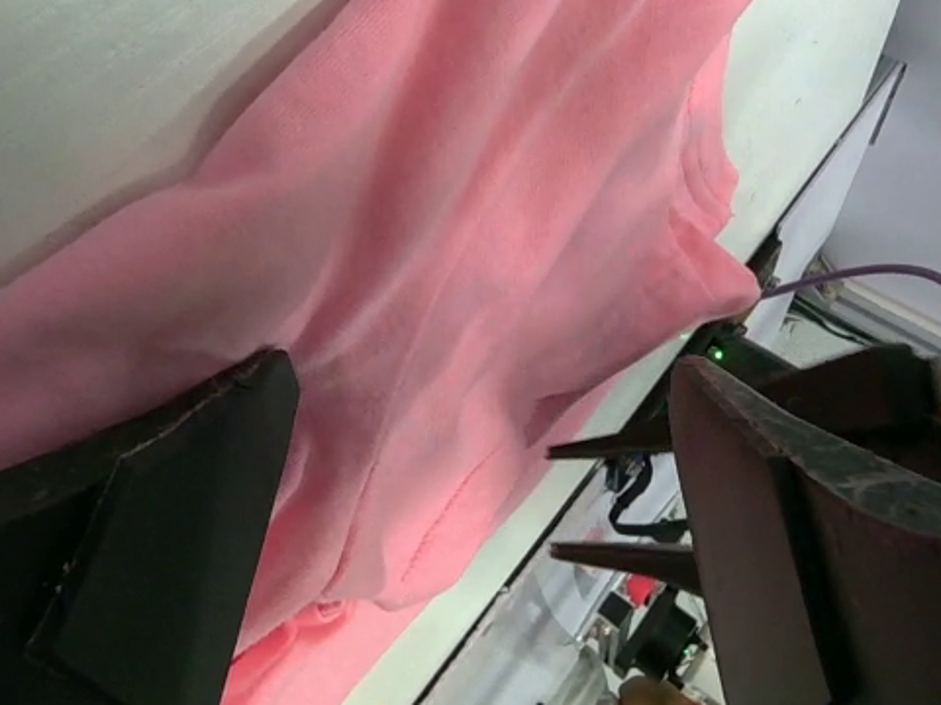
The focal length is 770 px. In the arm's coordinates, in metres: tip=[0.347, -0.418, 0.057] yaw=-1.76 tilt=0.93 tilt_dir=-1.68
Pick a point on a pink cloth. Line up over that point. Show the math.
Pink cloth: at (465, 208)
Where the gripper would land: (405, 325)
Offset right in the picture ~ 0.022 m
Offset up in the picture ~ 0.016 m
Picture right, in the arm's axes = (cos(yaw), sin(yaw)) = (cos(-1.76), sin(-1.76)) = (-0.188, -0.982)
Picture up, in the arm's axes = (-sin(yaw), cos(yaw)) = (0.982, -0.188)
Move = offset right * picture right + offset up * picture up = 0.022 * (-0.188, -0.982) + 0.016 * (0.982, -0.188) = (0.012, -0.025) m
Target = tip + move = (0.347, -0.418) + (0.012, -0.025) = (0.359, -0.443) m
Length of the move = sqrt(0.012**2 + (-0.025)**2) = 0.028 m
Lined up to begin with (within 0.02 m)? 0.028 >= 0.02, so no
